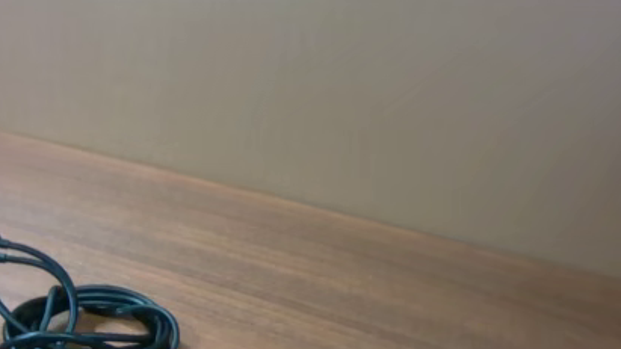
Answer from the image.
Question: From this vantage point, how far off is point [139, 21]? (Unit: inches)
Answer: 25 inches

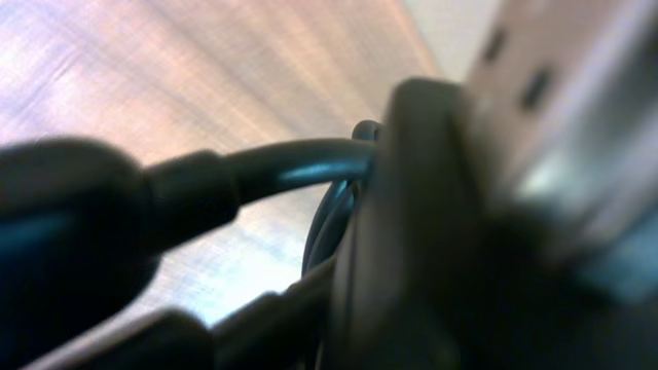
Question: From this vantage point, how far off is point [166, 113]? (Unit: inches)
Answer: 9 inches

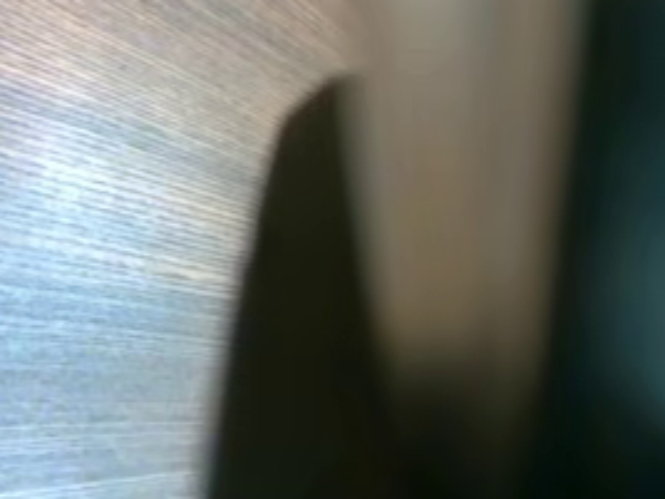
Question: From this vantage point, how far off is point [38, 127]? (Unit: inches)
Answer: 11 inches

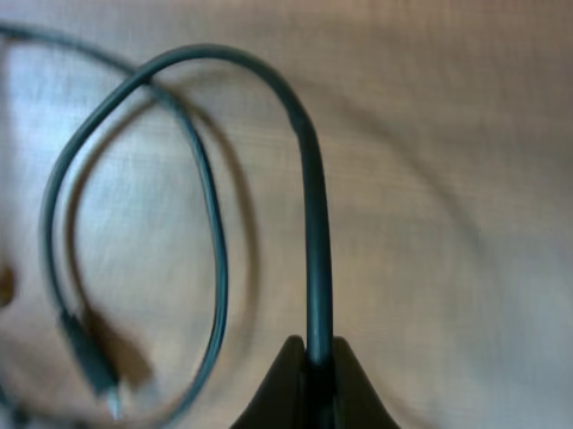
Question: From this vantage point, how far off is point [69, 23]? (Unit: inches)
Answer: 8 inches

